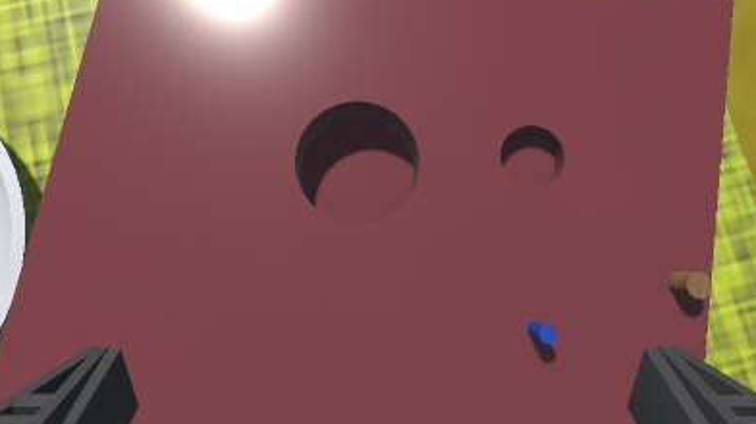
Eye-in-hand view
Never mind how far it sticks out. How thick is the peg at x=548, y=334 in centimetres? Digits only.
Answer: 0.4
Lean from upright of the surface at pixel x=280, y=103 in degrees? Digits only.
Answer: 90
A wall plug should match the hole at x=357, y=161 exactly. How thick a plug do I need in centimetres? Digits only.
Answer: 3.3
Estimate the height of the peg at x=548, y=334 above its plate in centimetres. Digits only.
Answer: 0.8
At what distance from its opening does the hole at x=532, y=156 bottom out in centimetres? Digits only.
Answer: 0.7
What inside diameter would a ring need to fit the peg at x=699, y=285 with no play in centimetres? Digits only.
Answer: 0.6
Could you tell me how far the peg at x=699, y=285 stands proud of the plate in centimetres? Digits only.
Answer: 0.7
